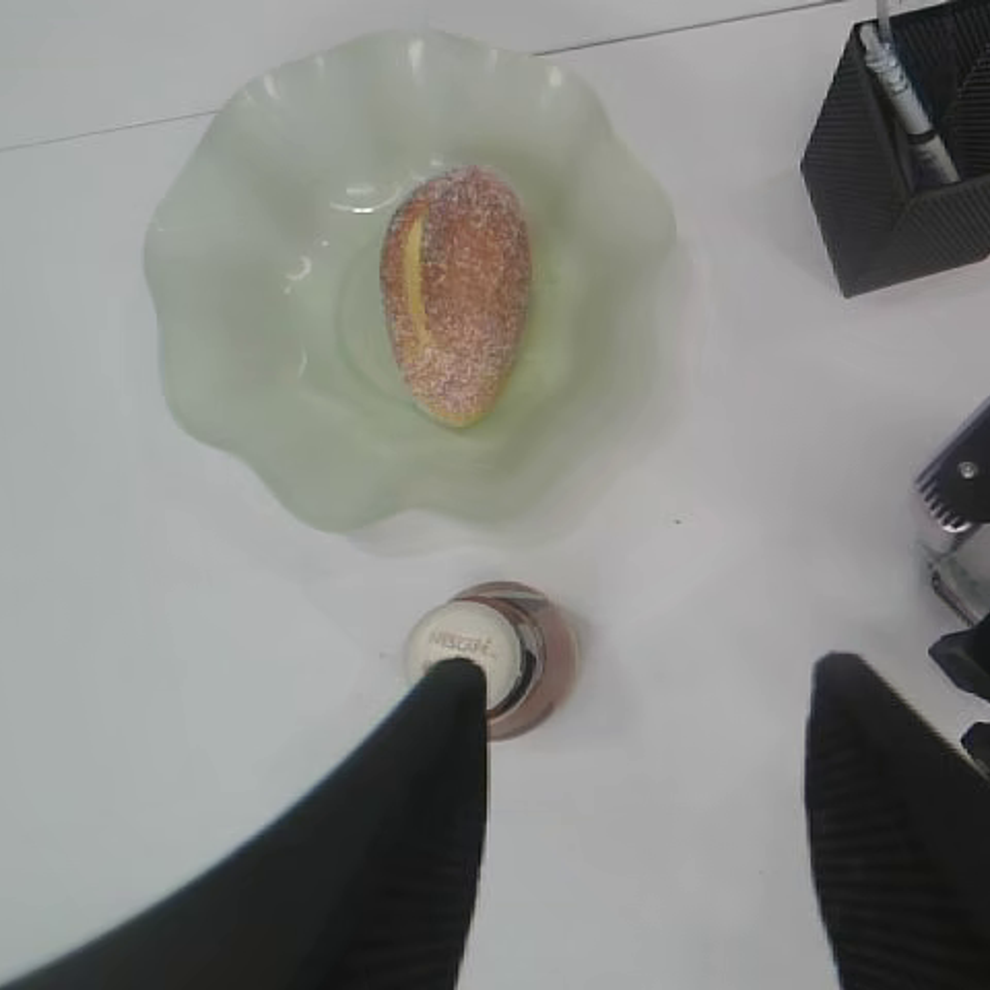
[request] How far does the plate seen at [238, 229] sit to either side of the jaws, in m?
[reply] Left 0.176 metres
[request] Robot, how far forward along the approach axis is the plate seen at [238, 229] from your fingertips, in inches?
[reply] 13.9 inches
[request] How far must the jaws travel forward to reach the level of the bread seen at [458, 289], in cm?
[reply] 30.7 centimetres
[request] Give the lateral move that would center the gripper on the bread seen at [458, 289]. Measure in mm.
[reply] Left 73 millimetres
